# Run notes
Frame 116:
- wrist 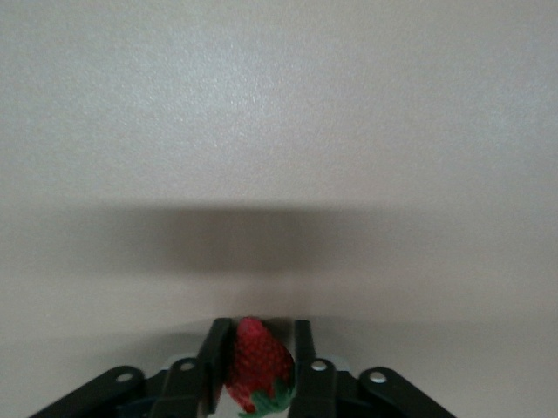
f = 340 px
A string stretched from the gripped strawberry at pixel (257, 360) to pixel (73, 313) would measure 7.9 cm.
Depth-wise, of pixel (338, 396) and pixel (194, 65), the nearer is pixel (338, 396).
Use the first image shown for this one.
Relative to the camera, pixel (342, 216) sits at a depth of 15.0 cm.
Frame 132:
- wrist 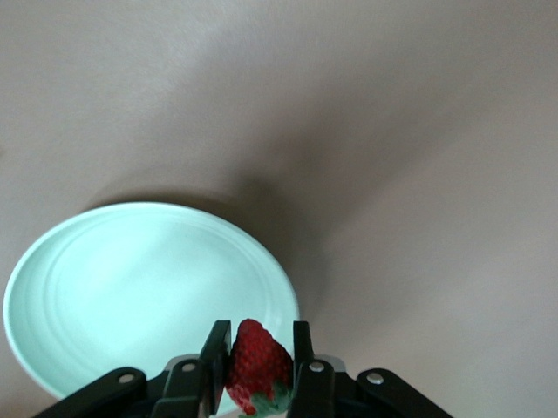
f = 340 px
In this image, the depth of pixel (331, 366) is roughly 11.9 cm.
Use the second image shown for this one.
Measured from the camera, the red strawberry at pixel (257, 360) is 13.4 cm away.
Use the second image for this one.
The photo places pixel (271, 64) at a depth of 20.0 cm.
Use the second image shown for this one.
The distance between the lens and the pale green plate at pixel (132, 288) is 24.7 cm.
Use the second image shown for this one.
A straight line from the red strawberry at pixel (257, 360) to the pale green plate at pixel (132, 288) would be 15.2 cm long.
